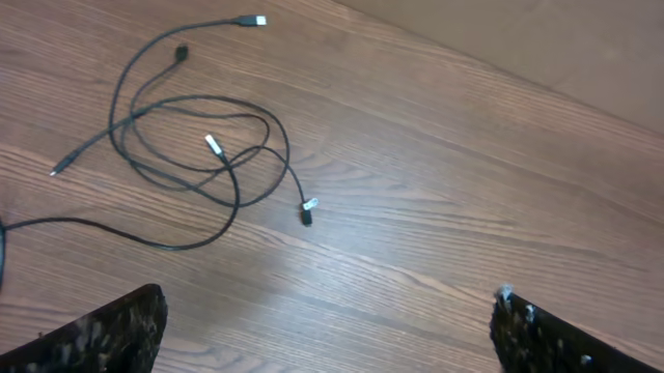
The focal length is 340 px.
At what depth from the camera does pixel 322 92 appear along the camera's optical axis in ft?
1.672

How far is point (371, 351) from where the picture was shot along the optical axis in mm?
456

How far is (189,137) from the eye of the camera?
0.462 meters

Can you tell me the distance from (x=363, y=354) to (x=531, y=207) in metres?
0.352

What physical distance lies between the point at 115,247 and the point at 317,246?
257mm

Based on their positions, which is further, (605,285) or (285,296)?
(605,285)

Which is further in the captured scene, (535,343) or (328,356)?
(328,356)

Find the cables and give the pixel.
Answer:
(216,147)

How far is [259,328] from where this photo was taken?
1.429 ft

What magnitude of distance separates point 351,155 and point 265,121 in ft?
0.440

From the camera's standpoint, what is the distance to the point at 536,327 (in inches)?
2.96

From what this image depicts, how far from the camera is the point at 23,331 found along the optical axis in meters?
0.388

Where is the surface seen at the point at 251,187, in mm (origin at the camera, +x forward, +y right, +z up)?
(465, -112, 0)

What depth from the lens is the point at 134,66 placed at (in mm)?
465

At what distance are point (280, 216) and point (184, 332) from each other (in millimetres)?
188

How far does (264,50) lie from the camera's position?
0.505 m

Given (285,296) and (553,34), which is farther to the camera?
(553,34)

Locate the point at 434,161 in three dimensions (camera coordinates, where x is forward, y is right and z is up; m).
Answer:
(0.524, 0.157, 0.041)
